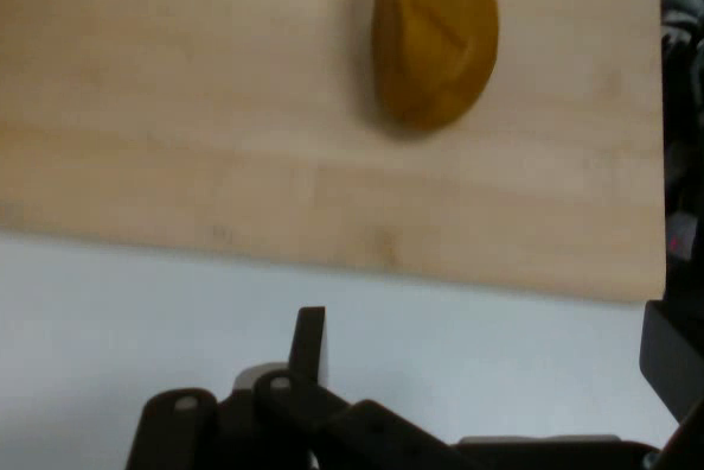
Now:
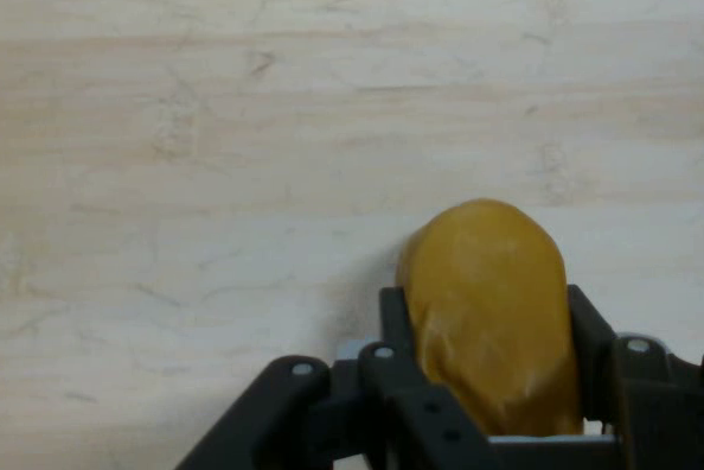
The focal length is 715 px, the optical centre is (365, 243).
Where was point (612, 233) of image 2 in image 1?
out of view
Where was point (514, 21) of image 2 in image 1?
out of view
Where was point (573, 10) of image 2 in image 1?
out of view
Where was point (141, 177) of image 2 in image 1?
out of view
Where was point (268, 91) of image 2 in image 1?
out of view
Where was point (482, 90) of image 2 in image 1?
out of view
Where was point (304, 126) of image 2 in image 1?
out of view
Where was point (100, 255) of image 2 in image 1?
out of view
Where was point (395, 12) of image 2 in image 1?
out of view
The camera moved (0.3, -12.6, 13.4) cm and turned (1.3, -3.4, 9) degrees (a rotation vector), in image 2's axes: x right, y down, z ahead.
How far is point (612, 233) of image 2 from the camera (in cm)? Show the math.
Match in image 1: out of view, so can't triangulate
Depth: about 22.5 cm
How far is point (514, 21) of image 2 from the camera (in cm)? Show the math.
Match in image 1: out of view, so can't triangulate
Depth: about 24.7 cm
